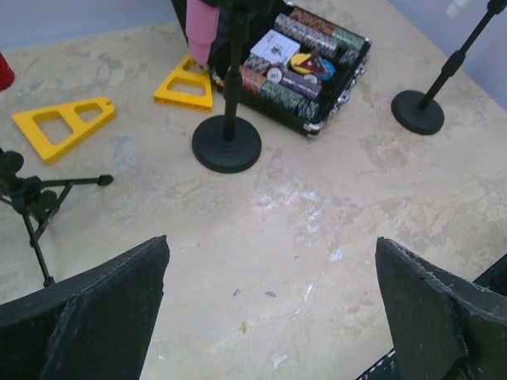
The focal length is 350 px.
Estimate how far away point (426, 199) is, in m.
0.599
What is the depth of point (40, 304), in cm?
7.8
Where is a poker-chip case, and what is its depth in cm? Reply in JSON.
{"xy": [335, 94], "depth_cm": 63.0}
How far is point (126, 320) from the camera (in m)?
0.107
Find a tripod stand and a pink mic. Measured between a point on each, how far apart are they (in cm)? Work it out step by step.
Tripod stand: pixel (35, 203), depth ≈ 38.8 cm
Pink mic: pixel (202, 14), depth ≈ 34.8 cm
Gap in the image plane ≈ 27.2 cm
Depth gap = 38.8 - 34.8 = 4.0 cm
Total distance = sqrt(gap in the image plane^2 + depth gap^2) = sqrt(27.2^2 + 4.0^2) = 27.5 cm
